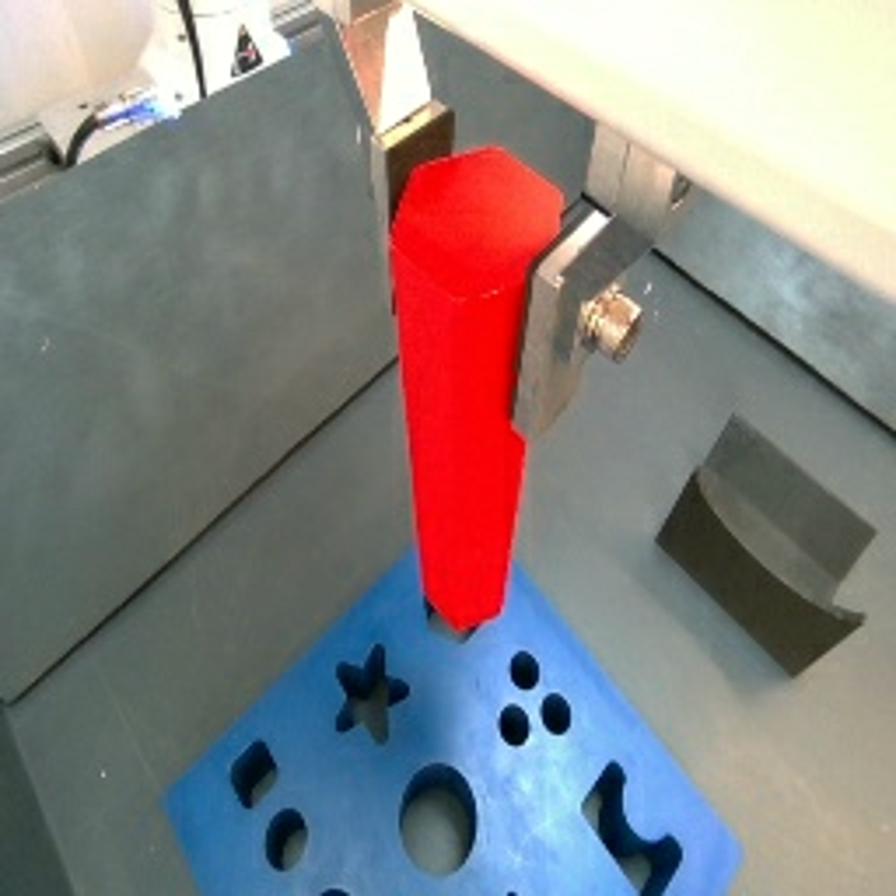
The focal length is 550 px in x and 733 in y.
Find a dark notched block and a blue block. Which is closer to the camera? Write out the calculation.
Dark notched block: pixel (771, 537), depth ≈ 44.1 cm
Blue block: pixel (488, 754), depth ≈ 31.9 cm
Comparison: 31.9 < 44.1
Closer to the camera: blue block
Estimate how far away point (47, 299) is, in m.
0.330
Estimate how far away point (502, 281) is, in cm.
12.6
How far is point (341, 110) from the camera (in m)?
0.456
